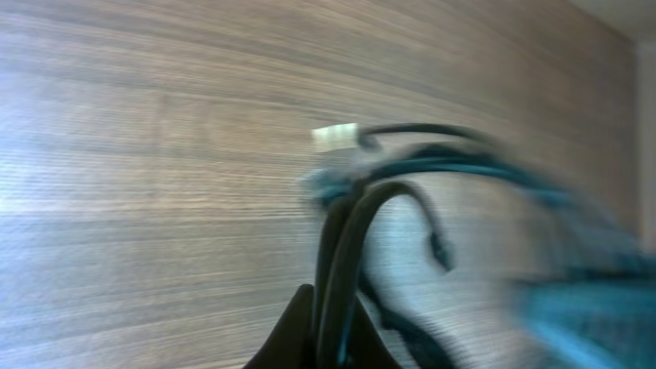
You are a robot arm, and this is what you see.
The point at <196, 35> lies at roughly 284mm from the camera.
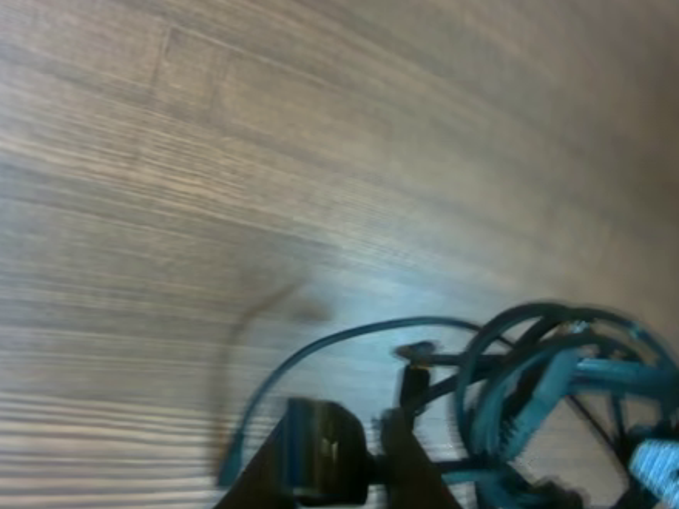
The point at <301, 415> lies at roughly 86mm from the camera.
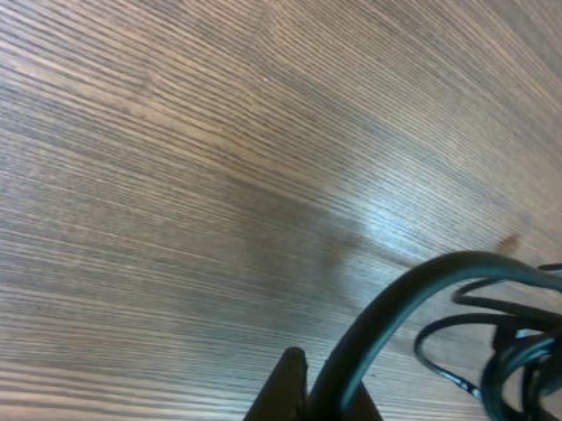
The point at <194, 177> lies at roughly 211mm from the camera.
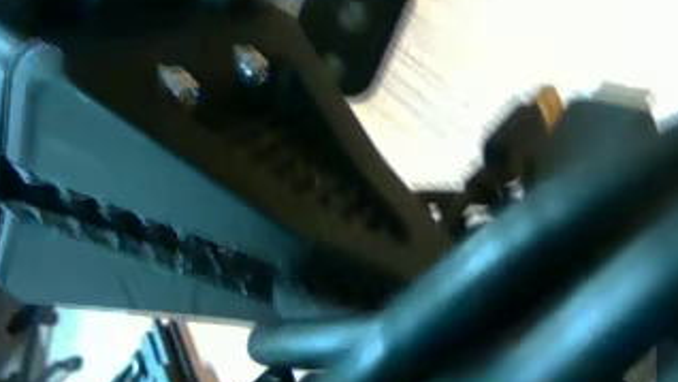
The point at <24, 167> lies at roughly 119mm from the camera.
